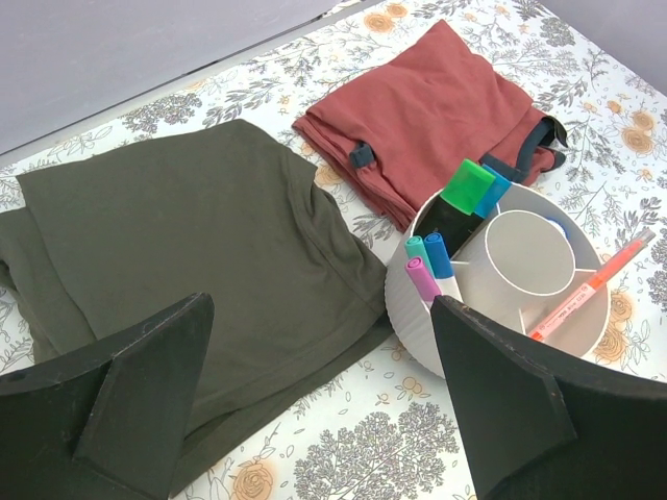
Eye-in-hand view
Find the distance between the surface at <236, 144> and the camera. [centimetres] 37.7 centimetres
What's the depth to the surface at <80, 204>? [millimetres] 329 millimetres
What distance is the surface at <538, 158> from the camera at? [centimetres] 42.9 centimetres
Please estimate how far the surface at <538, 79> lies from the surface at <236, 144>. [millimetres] 406 millimetres
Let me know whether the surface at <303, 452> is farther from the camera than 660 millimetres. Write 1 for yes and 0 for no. 0
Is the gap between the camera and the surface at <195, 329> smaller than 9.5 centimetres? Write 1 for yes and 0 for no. 0
